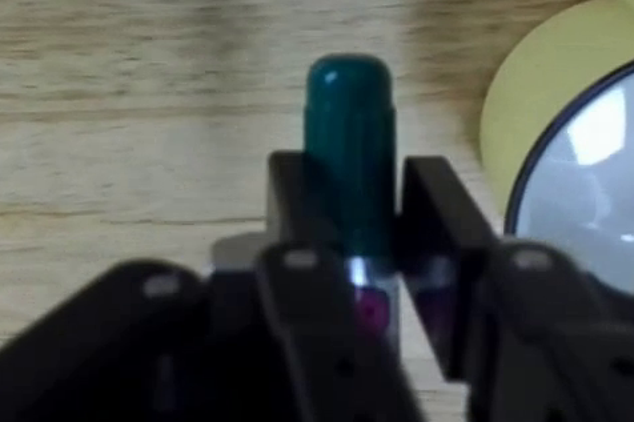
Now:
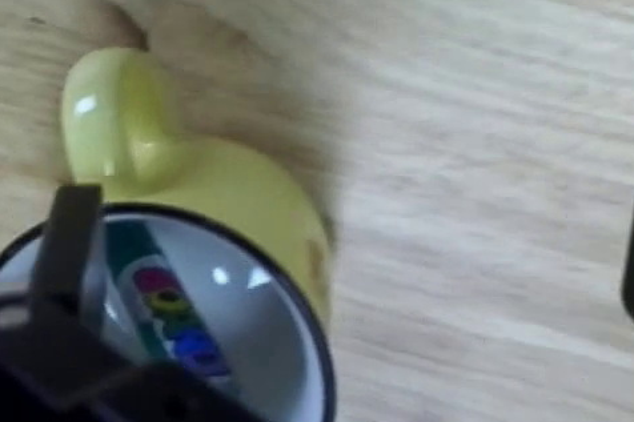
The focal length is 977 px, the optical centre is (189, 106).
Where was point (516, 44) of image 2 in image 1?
out of view
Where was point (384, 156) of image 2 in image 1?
out of view
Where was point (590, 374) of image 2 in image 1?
out of view
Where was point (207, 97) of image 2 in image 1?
out of view
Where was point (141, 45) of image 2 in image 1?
out of view
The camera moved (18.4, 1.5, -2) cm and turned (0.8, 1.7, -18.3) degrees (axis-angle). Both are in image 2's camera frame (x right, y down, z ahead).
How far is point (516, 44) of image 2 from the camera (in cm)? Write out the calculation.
Same point in image 1: out of view, so can't triangulate
Depth by eye ≈ 28.7 cm
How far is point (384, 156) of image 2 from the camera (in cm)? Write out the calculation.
Same point in image 1: out of view, so can't triangulate
Depth by eye ≈ 30.3 cm
